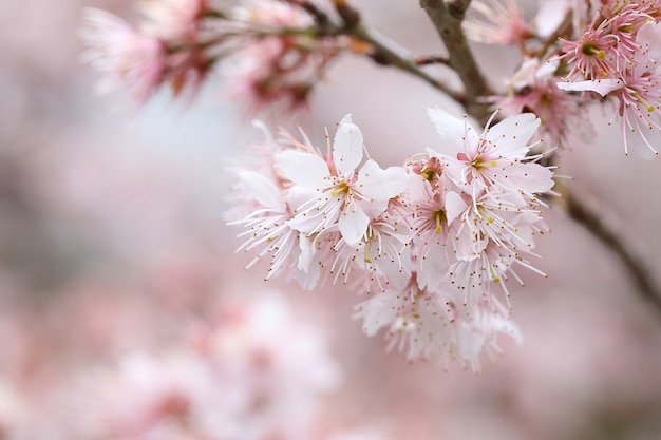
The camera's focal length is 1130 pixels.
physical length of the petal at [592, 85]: 1.6 cm
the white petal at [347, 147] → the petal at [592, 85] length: 5.9 cm
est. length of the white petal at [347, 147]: 1.4 cm
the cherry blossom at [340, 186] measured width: 3.0 cm
